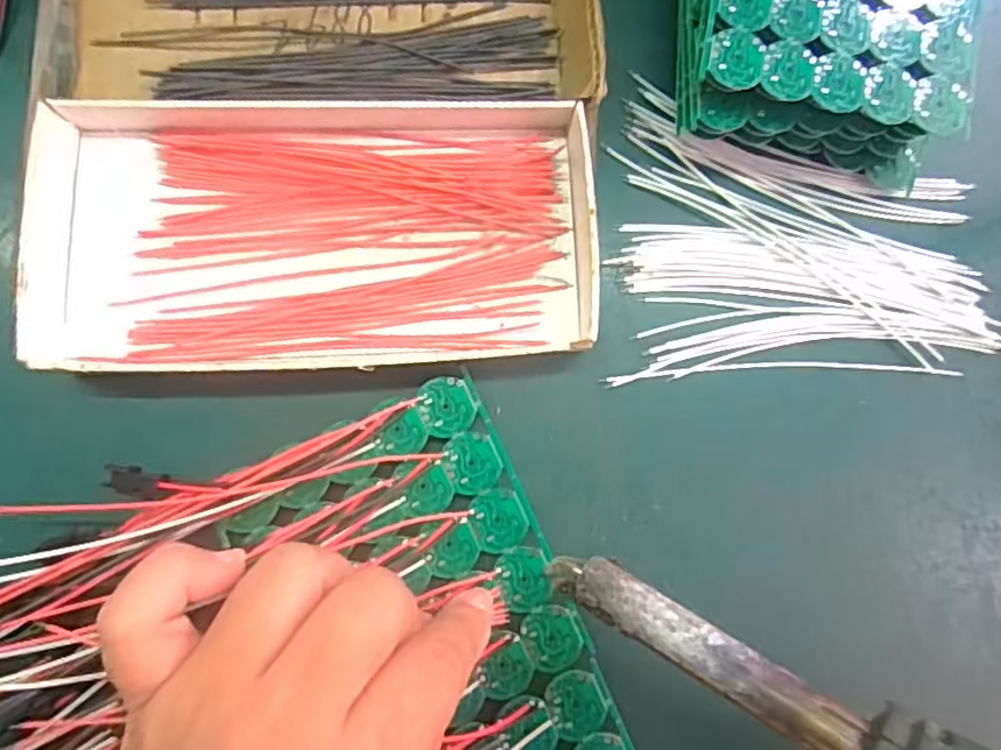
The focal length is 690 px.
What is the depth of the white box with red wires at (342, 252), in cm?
24.8
